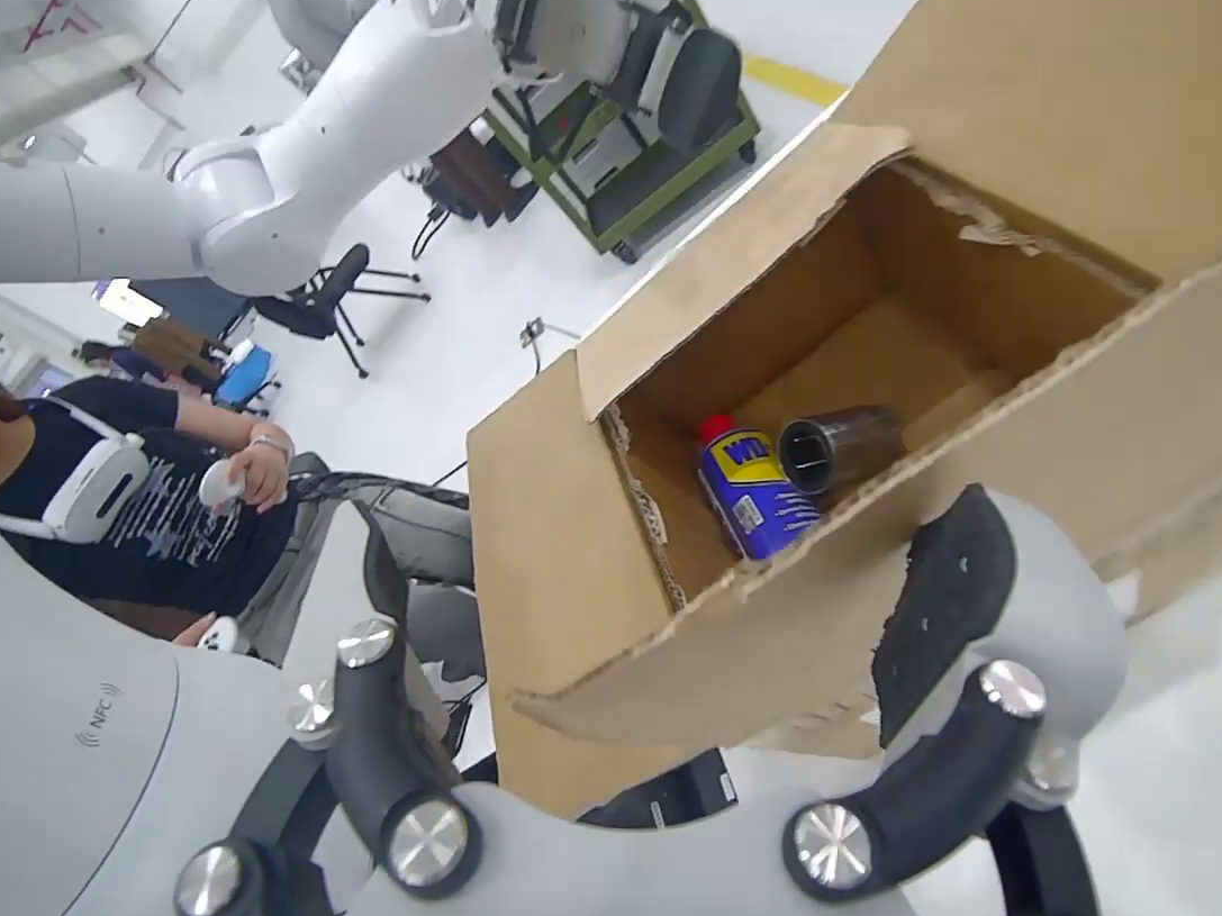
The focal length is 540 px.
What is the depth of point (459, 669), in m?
0.904
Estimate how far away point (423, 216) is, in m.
3.366
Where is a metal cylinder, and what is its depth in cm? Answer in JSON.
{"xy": [835, 445], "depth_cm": 33.8}
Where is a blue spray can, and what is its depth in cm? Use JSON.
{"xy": [760, 502], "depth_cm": 36.3}
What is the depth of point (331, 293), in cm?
263.5
